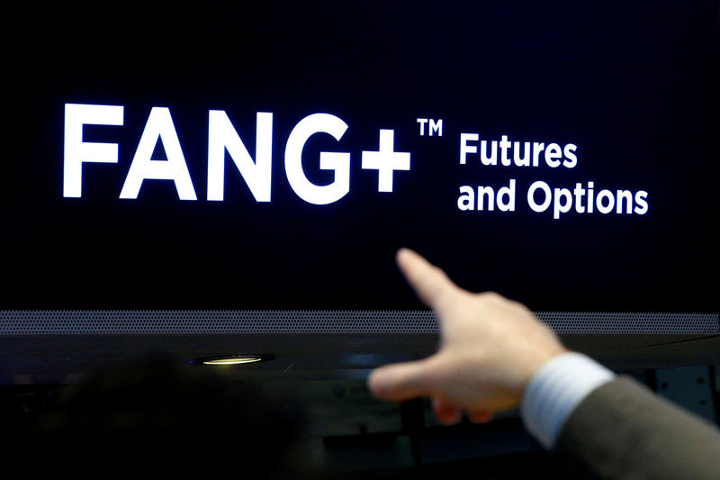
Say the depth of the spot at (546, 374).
Approx. 96.8 centimeters.
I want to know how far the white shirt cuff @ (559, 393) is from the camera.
Approx. 95.9 centimeters.
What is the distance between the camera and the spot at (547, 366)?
Approx. 97.5 centimeters.
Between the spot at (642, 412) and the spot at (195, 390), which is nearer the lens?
The spot at (195, 390).
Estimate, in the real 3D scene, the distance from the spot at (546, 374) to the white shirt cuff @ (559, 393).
Approx. 1.9 centimeters.
